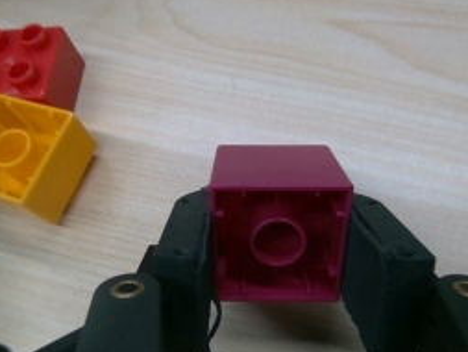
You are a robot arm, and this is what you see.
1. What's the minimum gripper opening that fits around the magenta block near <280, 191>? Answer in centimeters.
2.9 cm
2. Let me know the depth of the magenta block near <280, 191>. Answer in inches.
3.5 in
